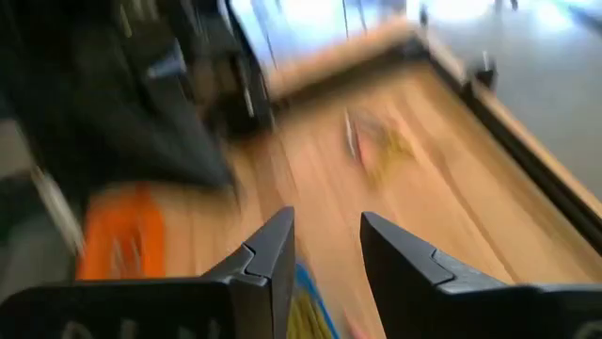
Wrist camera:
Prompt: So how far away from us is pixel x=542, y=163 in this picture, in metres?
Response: About 0.403 metres.

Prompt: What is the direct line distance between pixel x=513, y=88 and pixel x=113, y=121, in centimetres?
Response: About 182.2 centimetres.

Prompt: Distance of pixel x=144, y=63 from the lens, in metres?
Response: About 0.155 metres.

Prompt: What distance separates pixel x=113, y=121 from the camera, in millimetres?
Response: About 131 millimetres.

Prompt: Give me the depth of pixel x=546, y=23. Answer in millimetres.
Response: About 1702 millimetres.

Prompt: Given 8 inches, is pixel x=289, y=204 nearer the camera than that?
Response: No.

